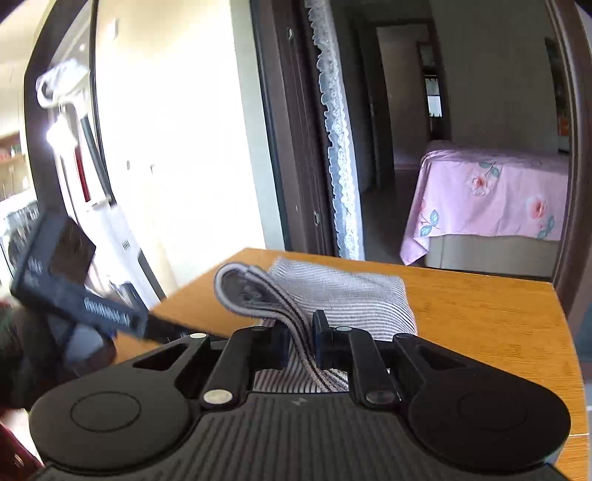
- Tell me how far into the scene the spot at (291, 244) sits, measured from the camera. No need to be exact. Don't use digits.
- Thirty inches.
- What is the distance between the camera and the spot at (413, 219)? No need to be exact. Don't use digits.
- Forty-six inches.
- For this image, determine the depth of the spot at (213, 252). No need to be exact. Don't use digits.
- Thirty-one inches.
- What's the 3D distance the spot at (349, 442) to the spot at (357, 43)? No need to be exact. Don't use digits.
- One hundred thirty inches.
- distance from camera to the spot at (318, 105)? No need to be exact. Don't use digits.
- Thirty inches.
